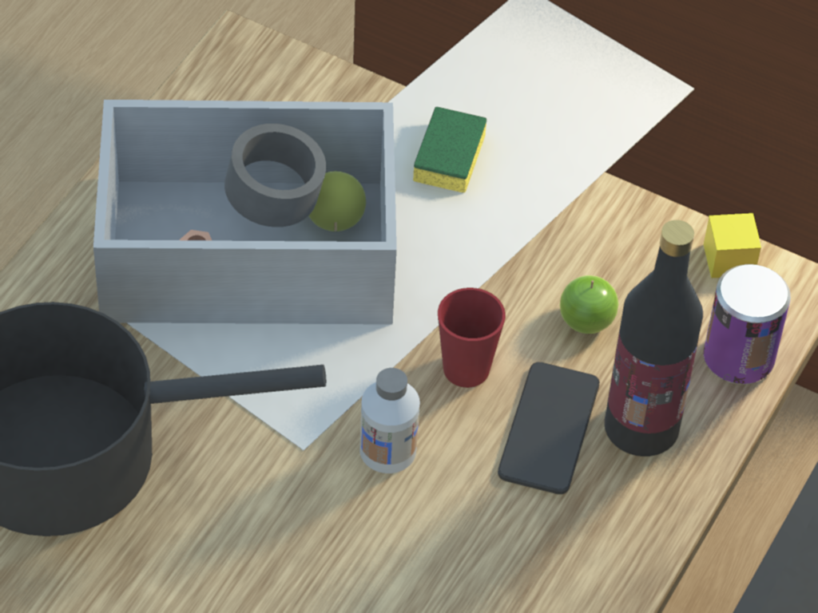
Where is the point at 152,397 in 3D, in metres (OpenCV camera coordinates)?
(-0.243, 0.087, 2.426)

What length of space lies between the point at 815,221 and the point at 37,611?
1.201m

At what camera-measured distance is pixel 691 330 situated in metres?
2.398

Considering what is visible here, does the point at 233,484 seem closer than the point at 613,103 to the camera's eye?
Yes

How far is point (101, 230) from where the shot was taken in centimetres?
253.6

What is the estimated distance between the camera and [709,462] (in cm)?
253.7

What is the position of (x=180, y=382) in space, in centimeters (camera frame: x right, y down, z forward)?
(-21.7, 7.2, 242.5)

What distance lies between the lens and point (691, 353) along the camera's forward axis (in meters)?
2.430

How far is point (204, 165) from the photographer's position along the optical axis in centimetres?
271.5

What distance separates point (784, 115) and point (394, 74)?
1.863ft

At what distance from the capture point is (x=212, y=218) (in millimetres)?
2705

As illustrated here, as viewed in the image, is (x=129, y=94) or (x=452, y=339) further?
(x=129, y=94)

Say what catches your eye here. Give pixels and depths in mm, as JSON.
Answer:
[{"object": "can", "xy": [746, 324], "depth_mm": 2520}]

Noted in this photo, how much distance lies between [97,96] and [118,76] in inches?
1.96

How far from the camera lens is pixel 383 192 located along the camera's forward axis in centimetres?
262.8

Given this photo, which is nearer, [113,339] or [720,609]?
[113,339]

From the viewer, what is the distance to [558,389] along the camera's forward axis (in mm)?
2576

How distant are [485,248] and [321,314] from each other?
0.202m
